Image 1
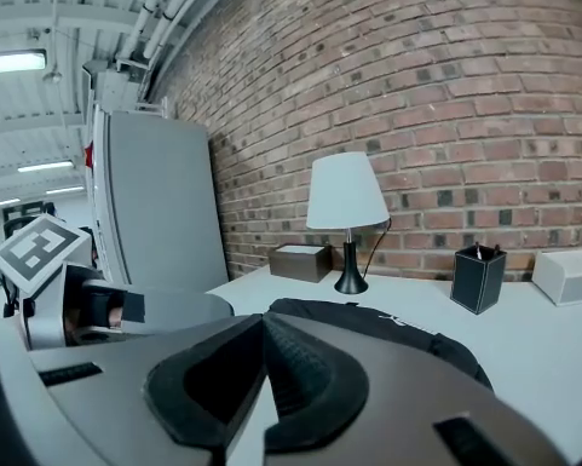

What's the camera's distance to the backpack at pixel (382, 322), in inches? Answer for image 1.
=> 11.1
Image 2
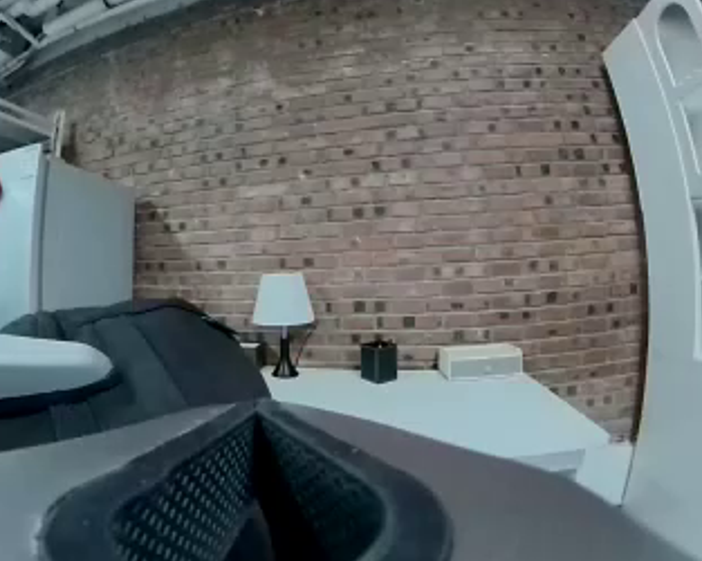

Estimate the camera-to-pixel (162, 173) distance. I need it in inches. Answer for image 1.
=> 26.6
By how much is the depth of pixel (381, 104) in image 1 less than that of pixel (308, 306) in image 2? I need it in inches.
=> 27.8
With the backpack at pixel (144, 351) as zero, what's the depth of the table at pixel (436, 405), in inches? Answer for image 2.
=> 30.6
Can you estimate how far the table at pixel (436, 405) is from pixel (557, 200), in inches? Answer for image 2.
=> 35.5
